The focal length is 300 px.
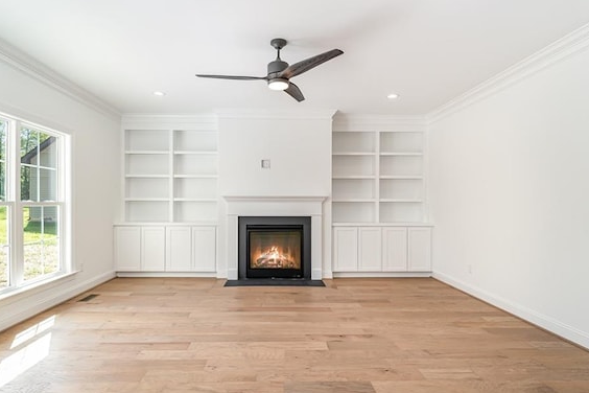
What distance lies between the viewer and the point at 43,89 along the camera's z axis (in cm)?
306

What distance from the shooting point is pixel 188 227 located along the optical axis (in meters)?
4.61

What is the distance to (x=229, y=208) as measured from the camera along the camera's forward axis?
4505mm

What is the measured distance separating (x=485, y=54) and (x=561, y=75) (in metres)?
0.64

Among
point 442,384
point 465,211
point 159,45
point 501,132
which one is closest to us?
point 442,384

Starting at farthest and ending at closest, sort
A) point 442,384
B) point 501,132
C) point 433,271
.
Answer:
point 433,271, point 501,132, point 442,384

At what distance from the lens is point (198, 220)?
16.4 ft

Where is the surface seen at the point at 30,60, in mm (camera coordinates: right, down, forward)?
(-2513, -1297, 2762)

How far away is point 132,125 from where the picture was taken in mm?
4711

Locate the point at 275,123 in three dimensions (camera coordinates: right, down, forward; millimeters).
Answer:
(-302, -1090, 4549)

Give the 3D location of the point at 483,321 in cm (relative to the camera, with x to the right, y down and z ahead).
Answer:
(186, 124, 307)

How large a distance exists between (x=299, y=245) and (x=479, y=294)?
2.37 meters

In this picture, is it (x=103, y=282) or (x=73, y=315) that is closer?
(x=73, y=315)

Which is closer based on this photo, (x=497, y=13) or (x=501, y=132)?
(x=497, y=13)

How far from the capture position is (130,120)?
4699 millimetres

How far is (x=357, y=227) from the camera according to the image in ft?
15.7

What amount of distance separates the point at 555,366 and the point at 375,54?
2807mm

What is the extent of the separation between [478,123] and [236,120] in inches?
126

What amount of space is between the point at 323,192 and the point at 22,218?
361cm

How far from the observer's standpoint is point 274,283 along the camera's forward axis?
4.31 meters

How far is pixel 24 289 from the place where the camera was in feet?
9.15

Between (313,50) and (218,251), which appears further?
(218,251)

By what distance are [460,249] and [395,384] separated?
9.18 feet
